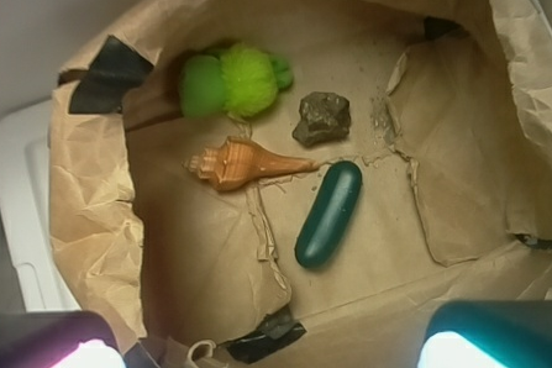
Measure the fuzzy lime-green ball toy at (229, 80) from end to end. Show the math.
Real span: about 7.4 cm
Opposite edges: (182, 80), (292, 80)
Apparent span = 292 - 182 = 110 px
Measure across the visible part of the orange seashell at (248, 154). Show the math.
Real span: about 2.6 cm
Opposite edges: (245, 138), (254, 178)
Apparent span = sqrt((254 - 245)^2 + (178 - 138)^2) = 41 px
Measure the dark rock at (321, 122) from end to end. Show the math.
Real span: about 3.1 cm
Opposite edges: (321, 93), (321, 141)
Apparent span = 141 - 93 = 48 px
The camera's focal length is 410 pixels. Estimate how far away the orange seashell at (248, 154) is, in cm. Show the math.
Depth = focal length * real span / apparent span = 410 * 2.6 / 41 = 26.0 cm
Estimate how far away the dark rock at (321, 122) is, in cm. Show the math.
Depth = focal length * real span / apparent span = 410 * 3.1 / 48 = 26.5 cm
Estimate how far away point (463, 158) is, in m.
0.27
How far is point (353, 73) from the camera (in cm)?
28.2
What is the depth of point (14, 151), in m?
0.29
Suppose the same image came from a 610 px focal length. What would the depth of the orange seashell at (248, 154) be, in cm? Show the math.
Depth = focal length * real span / apparent span = 610 * 2.6 / 41 = 38.7 cm
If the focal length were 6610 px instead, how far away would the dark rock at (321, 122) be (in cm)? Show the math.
Depth = focal length * real span / apparent span = 6610 * 3.1 / 48 = 426.9 cm
